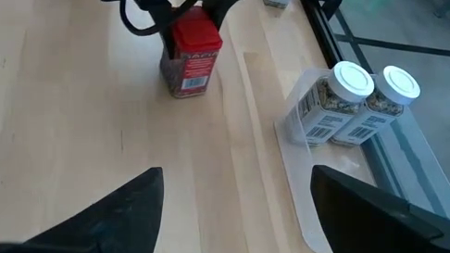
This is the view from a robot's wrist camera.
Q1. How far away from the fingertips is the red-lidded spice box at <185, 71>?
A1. 230mm.

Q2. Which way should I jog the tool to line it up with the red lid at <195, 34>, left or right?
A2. Left.

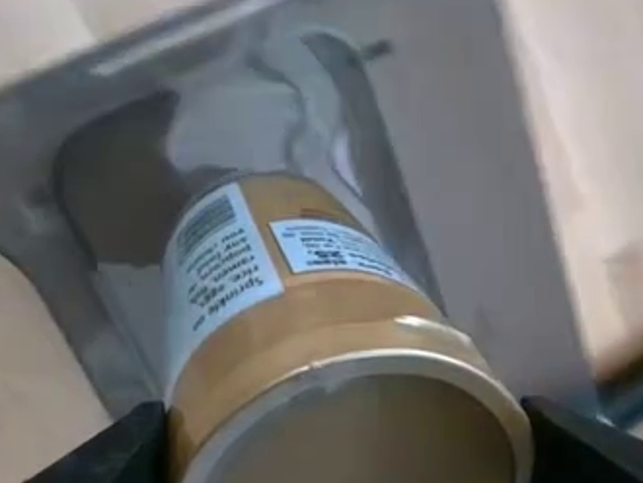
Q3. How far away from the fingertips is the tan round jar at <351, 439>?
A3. 17mm.

